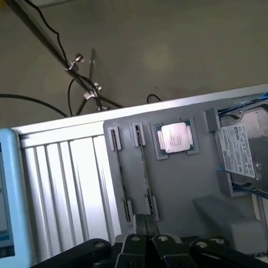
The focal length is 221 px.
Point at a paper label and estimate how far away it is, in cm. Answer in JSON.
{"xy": [237, 151], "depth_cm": 26.9}
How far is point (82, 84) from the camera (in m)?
0.69
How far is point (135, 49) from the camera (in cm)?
121.2
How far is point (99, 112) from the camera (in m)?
0.35
